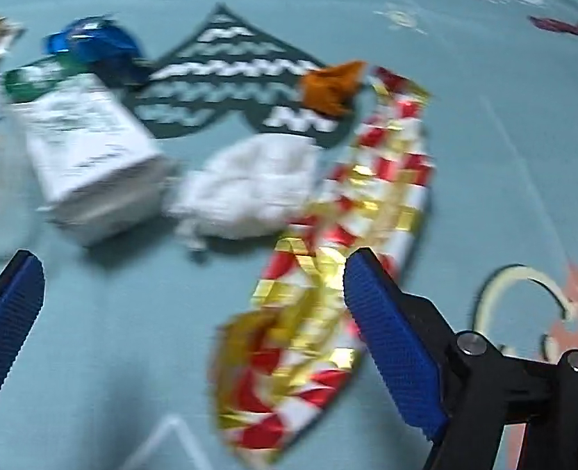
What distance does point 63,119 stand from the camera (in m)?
0.174

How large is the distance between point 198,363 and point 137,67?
178mm

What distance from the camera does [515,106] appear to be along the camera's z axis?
0.942 ft

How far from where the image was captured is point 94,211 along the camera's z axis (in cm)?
15.5

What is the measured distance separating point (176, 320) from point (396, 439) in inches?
4.06

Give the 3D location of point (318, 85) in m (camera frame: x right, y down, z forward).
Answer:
(0.019, -0.085, 0.238)

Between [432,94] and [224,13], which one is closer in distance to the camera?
[432,94]

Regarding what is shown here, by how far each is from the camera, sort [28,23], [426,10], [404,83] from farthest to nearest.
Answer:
[426,10] > [28,23] > [404,83]

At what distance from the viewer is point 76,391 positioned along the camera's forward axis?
146 millimetres

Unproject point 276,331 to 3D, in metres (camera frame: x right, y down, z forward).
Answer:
(-0.004, 0.037, 0.163)

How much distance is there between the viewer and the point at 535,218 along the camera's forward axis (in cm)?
22.8

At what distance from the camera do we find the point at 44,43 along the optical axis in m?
0.260

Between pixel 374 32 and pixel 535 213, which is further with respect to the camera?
pixel 374 32

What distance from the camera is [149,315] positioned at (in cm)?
16.9

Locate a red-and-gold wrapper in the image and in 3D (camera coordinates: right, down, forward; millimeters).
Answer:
(325,257), at (16, 10, 183)

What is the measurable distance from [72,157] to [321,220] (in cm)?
11.1

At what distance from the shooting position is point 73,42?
0.211 meters

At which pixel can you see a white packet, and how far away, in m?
[90, 146], 0.166 m

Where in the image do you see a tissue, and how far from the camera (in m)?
[250, 180], 0.183 m

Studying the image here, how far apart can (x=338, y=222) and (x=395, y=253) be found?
0.032m
